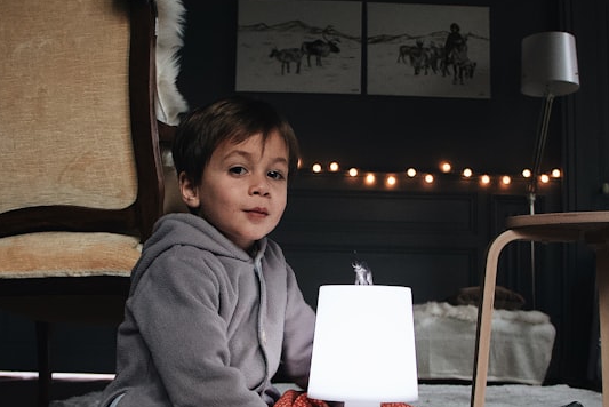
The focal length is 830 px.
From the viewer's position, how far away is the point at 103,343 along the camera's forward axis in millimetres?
4341

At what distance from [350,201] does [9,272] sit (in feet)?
10.2

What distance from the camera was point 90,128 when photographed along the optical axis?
1.77 m

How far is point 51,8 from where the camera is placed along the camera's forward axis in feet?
5.89

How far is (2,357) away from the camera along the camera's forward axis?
14.0 feet

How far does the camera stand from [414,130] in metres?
4.79

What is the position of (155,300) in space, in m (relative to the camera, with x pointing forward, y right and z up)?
(1.17, -0.21, -0.14)

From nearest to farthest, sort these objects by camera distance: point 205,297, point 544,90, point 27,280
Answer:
point 205,297 < point 27,280 < point 544,90

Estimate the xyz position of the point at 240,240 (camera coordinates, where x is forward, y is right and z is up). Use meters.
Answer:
(1.31, -0.10, -0.06)

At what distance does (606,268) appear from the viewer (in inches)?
80.3

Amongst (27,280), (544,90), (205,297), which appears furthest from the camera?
(544,90)

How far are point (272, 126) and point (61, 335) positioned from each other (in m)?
3.40

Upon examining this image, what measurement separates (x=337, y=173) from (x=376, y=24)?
2.90ft

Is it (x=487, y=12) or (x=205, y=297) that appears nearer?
(x=205, y=297)

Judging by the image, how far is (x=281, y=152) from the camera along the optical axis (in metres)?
1.30

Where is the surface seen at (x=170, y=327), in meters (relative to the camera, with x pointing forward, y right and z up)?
(1.13, -0.18, -0.17)

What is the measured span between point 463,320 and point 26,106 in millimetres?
2591

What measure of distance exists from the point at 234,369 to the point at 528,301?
3.72m

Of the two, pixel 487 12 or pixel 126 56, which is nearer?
pixel 126 56

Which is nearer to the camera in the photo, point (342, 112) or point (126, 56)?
point (126, 56)

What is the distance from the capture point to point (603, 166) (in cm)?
473

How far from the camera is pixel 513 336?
12.5 ft

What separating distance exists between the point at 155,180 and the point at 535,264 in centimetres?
331
